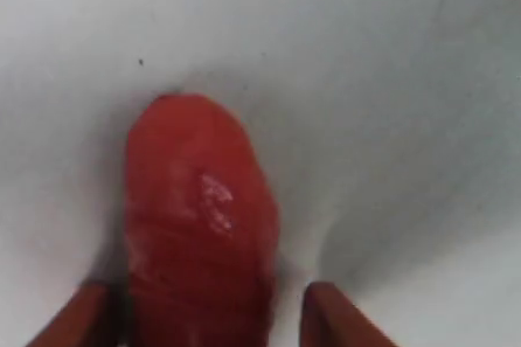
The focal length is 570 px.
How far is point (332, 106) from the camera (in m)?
0.117
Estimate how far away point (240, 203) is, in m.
0.099
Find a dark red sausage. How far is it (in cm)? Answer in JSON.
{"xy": [201, 238], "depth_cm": 9.8}
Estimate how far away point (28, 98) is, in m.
0.106
